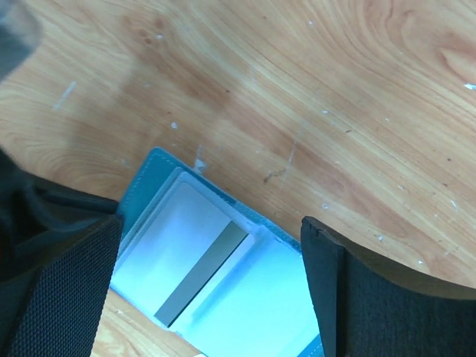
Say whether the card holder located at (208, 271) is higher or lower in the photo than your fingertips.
Lower.
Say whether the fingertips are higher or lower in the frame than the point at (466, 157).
Lower.
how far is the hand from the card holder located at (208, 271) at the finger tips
61 mm.
